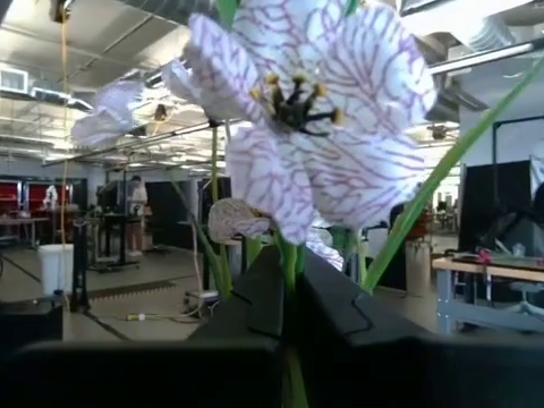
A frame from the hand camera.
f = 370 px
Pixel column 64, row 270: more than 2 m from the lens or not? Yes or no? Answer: yes
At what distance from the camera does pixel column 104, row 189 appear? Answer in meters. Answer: The depth of pixel column 104, row 189 is 4.77 m.
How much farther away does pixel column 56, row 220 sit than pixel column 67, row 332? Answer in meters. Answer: Compared with pixel column 67, row 332, pixel column 56, row 220 is farther from the lens by 1.66 m.
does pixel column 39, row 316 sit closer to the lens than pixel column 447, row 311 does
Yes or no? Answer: yes
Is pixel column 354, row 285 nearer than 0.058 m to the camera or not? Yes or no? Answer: no
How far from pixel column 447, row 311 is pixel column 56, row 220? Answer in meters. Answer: Measured point to point, pixel column 56, row 220 and pixel column 447, row 311 are 4.58 m apart.
